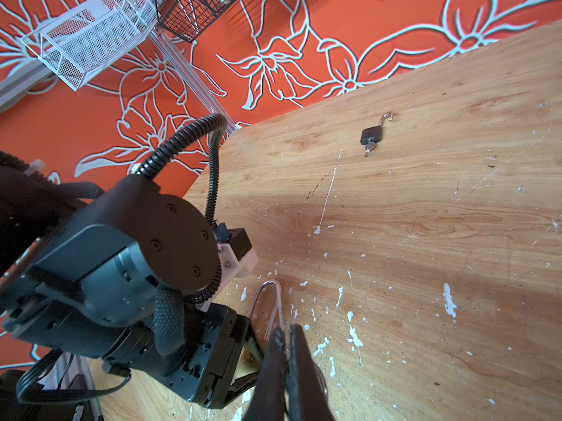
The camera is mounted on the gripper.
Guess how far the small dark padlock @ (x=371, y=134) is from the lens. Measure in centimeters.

39 centimeters

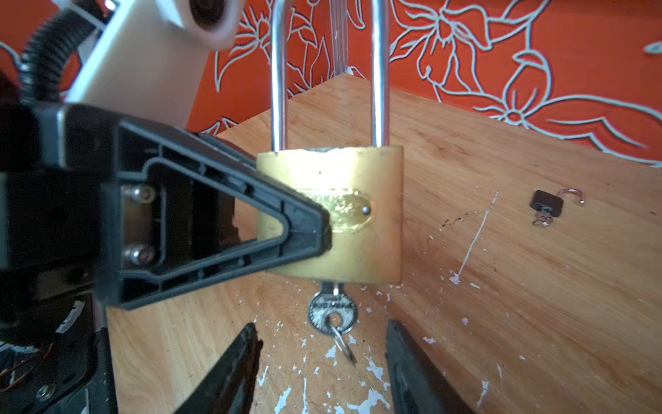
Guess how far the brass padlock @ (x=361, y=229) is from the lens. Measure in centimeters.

8 centimeters

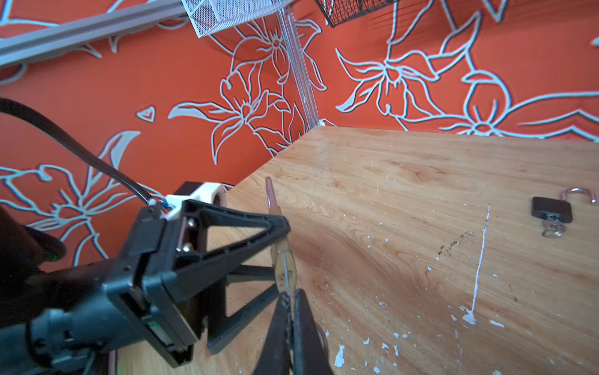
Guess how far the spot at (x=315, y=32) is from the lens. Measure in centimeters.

63 centimeters

